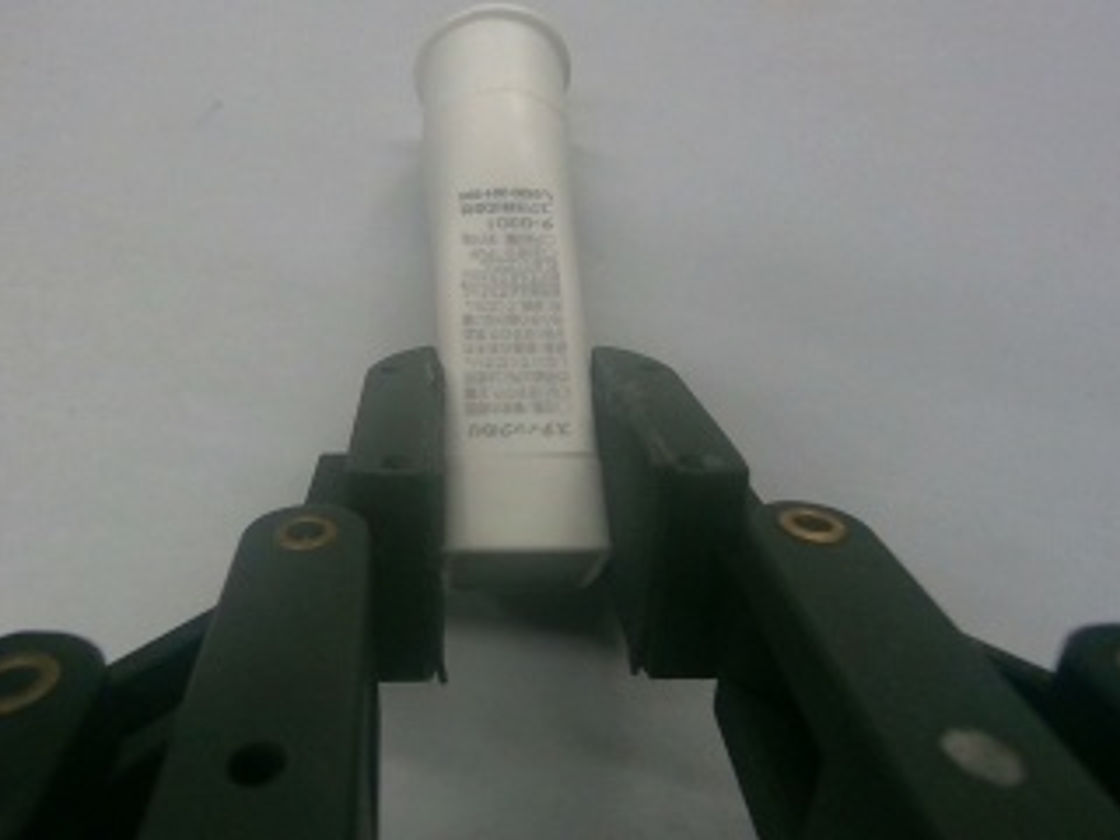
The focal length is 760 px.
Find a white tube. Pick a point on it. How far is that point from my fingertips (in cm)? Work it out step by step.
Where the fingertips would meet: pixel (520, 464), depth ~ 11.2 cm
White tube: pixel (509, 299), depth ~ 8.9 cm
Ahead = object depth - fingertip depth = 8.9 - 11.2 = -2.3 cm
Right of the fingertips ~ -0.3 cm
Down from the fingertips ~ -2.0 cm
Distance = sqrt(ahead**2 + right**2 + down**2) = sqrt((-2.3)**2 + (-0.3)**2 + (-2.0)**2) = 3.1 cm
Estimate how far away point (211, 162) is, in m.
0.141
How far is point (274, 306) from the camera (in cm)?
12.5
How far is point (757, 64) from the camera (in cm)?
14.9
